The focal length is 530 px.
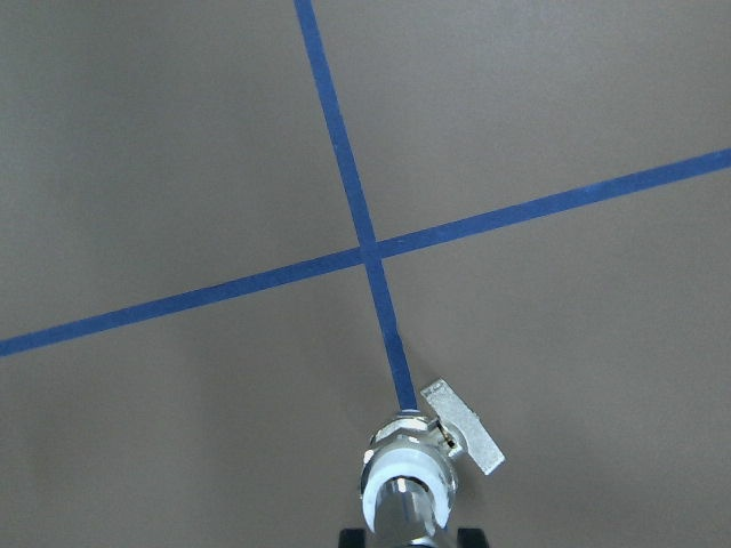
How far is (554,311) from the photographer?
0.953ft

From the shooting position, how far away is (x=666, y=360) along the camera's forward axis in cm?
28.2

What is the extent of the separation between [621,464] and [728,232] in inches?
5.37

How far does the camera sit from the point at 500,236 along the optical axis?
0.296 metres

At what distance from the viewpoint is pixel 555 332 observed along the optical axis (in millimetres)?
290

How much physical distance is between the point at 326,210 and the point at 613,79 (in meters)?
0.176

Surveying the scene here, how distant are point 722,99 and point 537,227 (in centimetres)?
11.9

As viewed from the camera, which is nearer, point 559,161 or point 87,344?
point 559,161

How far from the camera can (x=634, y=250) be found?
0.286 metres

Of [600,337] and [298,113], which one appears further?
[298,113]

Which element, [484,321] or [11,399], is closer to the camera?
[484,321]

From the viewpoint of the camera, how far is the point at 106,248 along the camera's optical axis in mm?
328

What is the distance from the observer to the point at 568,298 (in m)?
0.290

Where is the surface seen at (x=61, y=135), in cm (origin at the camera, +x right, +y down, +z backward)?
(-19.4, -8.8, -33.5)

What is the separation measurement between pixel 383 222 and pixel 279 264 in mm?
67

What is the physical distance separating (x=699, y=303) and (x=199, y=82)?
0.313 metres

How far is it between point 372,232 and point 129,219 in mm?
152

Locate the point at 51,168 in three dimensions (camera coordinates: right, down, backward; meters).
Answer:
(-0.200, -0.066, -0.335)

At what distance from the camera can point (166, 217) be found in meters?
0.323

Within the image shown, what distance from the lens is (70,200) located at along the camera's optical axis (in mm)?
333

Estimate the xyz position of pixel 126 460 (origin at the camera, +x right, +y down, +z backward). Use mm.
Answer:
(-147, 115, -322)
